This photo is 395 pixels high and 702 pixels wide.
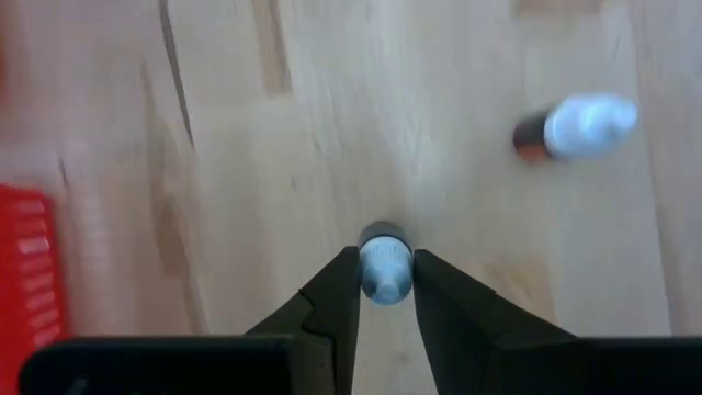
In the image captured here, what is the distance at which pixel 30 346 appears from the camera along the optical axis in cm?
12.5

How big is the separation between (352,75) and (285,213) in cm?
6.0

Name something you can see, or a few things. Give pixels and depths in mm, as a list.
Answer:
- small white-capped dropper bottle (384, 261): 95 mm

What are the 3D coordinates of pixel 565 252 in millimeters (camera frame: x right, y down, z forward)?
(84, 20, 140)

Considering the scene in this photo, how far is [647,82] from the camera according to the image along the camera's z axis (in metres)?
0.14

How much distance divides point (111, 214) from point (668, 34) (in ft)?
0.75

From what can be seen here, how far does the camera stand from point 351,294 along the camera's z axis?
0.08m

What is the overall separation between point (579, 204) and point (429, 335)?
91 mm

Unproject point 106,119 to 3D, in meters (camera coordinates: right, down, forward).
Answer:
(-0.099, -0.033, 0.141)

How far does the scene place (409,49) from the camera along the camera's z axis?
5.37 inches

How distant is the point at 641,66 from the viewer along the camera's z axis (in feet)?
0.44

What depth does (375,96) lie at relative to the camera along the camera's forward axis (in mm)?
138

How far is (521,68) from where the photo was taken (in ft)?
0.45

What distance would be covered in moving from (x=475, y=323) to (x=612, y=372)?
0.03 meters

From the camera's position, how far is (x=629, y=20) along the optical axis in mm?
133
